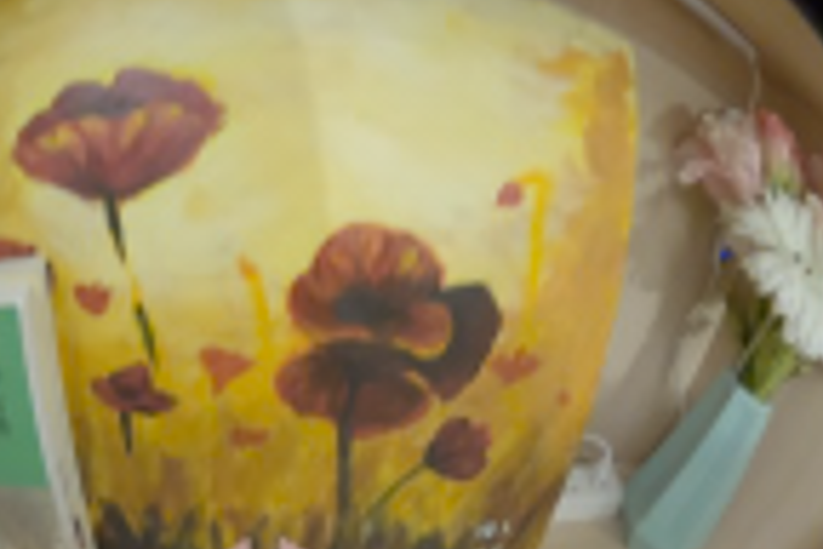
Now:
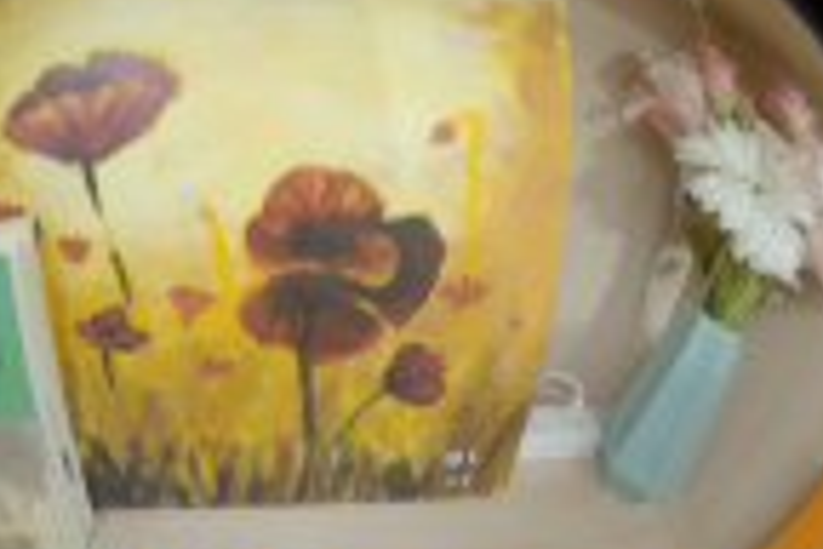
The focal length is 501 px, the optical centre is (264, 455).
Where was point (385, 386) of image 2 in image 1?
[426, 460]
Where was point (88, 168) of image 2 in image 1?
[112, 206]
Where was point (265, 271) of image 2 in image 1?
[309, 337]
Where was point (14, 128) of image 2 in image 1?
[26, 152]
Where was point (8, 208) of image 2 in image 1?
[17, 245]
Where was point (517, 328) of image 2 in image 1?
[563, 402]
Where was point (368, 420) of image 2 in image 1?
[405, 493]
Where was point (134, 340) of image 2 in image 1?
[157, 403]
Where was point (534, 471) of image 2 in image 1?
[558, 534]
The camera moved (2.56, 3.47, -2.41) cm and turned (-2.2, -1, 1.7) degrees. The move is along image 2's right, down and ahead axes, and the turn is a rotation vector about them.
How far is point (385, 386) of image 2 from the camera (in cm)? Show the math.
In image 1: (426, 460)
Lens distortion: small
Corrected for the turn = (426, 460) rotated by (2.2, 1, -1.7) degrees = (436, 436)
Disparity in x = 436 − 385 = 51 px
Pixels from centre = 436 − 264 = 172 px
Depth = (focal length × move right − pixels from centre × move ahead) ÷ disparity = (501 × 2.56 − 172 × (-2.41)) ÷ 51 = (1282.56 − (-414.52)) ÷ 51 = 1697.08 ÷ 51 = 33.3 cm
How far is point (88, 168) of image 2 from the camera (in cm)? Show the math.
In image 1: (112, 206)
Lens distortion: too large to triangulate
Depth ≈ 24.2 cm
